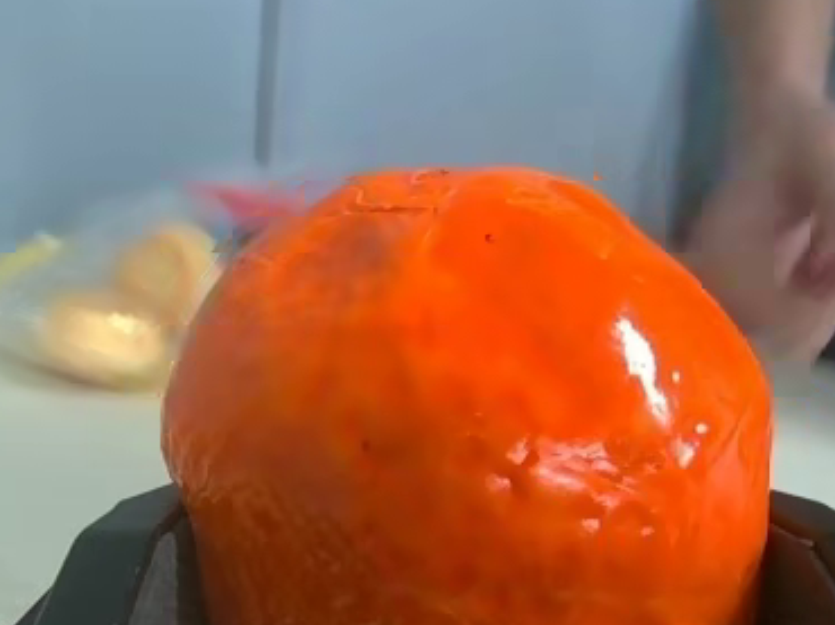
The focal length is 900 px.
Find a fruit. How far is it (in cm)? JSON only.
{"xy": [470, 423], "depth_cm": 7.1}
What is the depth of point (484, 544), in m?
0.071
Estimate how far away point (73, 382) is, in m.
0.452
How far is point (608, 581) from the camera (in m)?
0.072
